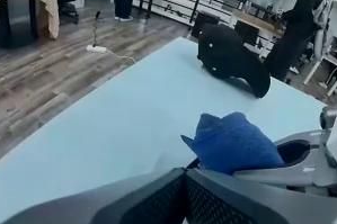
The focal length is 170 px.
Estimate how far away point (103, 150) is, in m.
0.22
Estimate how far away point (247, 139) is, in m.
0.18
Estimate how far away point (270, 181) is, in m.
0.14
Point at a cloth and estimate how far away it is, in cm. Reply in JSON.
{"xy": [231, 138], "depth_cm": 18.3}
